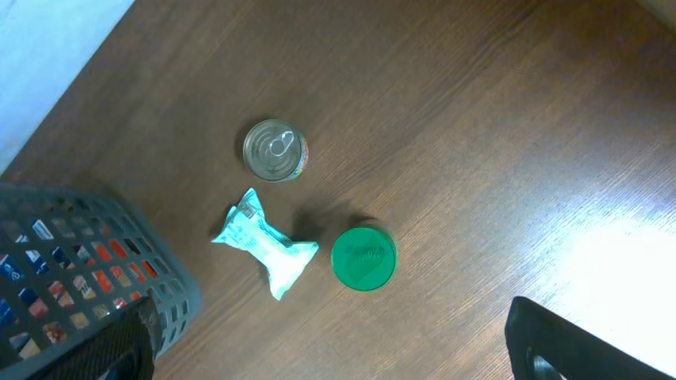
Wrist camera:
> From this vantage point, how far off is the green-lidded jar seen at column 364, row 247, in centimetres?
34.6 cm
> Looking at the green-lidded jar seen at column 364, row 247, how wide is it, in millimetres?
65 mm
